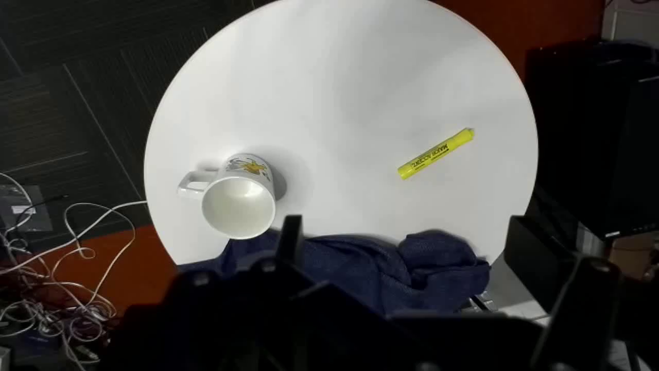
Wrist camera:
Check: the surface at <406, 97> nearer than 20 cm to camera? no
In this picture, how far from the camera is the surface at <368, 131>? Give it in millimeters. Looks like 539 mm.
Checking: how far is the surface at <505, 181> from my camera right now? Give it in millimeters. The camera is 601 mm from the surface at <505, 181>.
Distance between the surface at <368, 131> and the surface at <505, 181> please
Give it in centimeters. My estimate is 24.3 cm.
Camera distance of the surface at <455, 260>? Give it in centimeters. Around 65.3 cm.
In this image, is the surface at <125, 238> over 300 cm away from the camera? no
